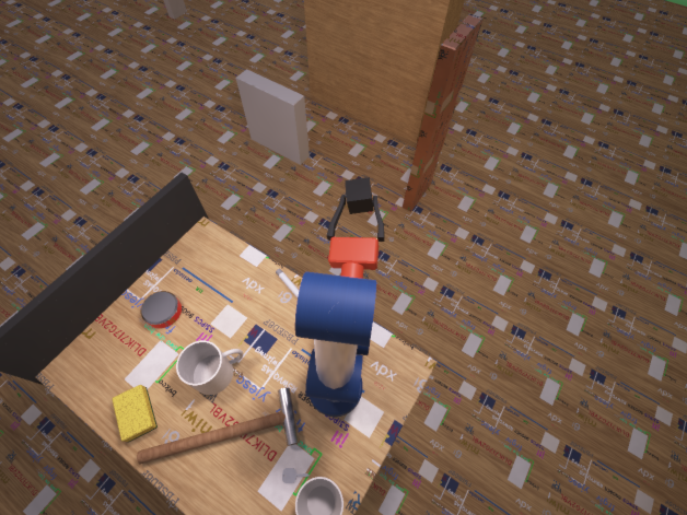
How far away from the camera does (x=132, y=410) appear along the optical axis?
790mm

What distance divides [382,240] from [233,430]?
0.506m

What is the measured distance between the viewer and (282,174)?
2.324 metres

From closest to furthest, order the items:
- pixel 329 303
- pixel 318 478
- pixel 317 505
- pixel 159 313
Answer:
pixel 329 303
pixel 318 478
pixel 317 505
pixel 159 313

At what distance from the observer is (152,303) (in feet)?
2.964

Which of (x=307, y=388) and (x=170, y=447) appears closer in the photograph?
(x=307, y=388)

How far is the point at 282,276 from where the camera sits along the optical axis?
96.6cm

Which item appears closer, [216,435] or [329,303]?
[329,303]

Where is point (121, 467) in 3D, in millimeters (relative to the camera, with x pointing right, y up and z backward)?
(-891, -844, -1543)

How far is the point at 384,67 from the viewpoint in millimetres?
2178

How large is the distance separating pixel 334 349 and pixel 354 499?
1.276 ft

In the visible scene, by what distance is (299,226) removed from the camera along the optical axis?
2136 millimetres

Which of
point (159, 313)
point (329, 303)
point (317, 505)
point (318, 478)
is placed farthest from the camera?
point (159, 313)

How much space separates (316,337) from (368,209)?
0.481m

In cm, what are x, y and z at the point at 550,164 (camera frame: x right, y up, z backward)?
(128.7, 57.7, -239.5)

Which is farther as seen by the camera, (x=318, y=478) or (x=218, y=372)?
(x=218, y=372)

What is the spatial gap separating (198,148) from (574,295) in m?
2.312

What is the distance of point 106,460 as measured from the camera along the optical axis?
61.15 inches

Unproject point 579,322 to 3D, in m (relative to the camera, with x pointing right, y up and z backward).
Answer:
(1.149, -0.315, -1.880)

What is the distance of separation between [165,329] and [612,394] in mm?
1855

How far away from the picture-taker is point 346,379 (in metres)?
0.679

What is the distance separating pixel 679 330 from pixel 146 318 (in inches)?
90.96

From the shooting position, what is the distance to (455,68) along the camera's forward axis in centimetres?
148.2
